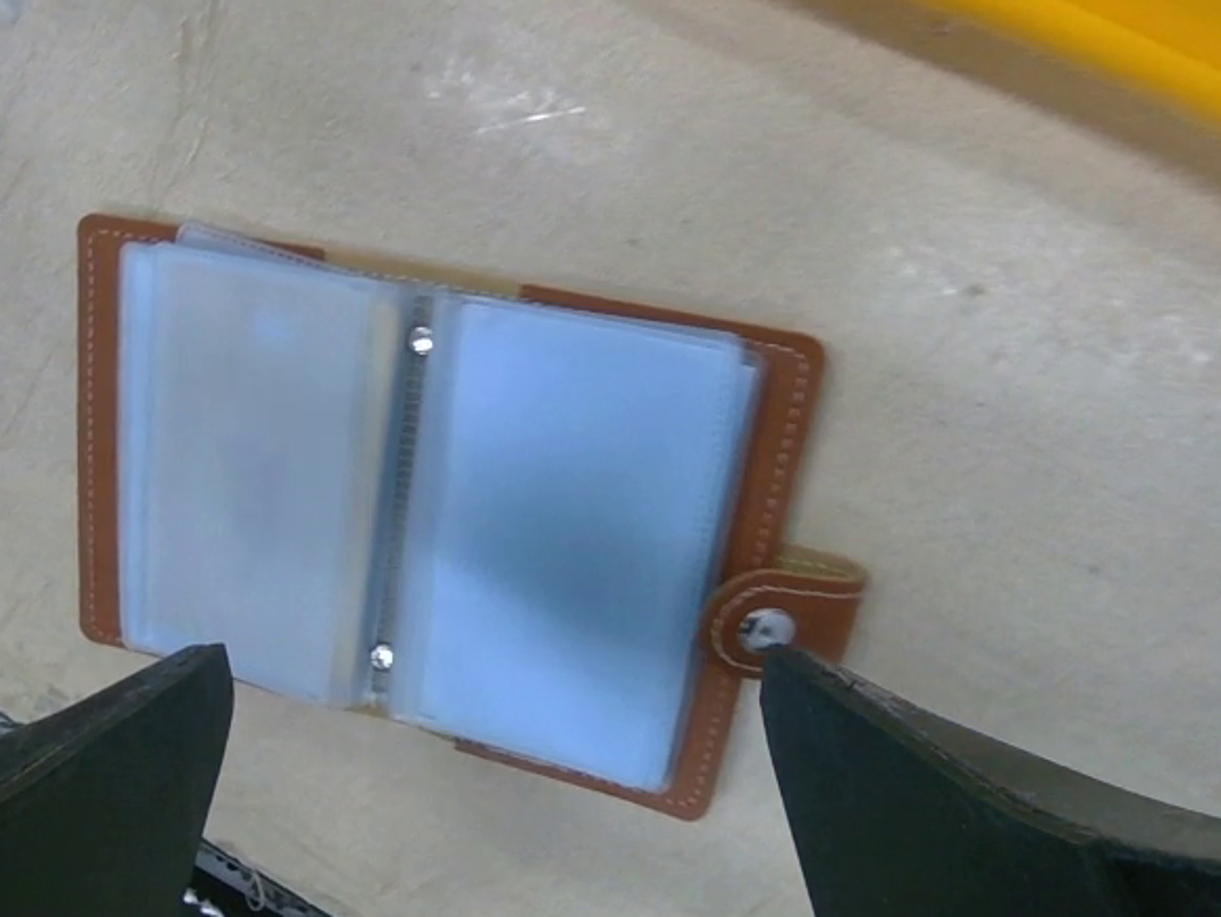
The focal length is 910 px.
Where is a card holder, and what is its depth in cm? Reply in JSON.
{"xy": [433, 473], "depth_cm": 18.5}
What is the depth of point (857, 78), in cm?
15.7
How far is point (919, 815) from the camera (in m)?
0.092
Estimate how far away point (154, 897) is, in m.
0.115
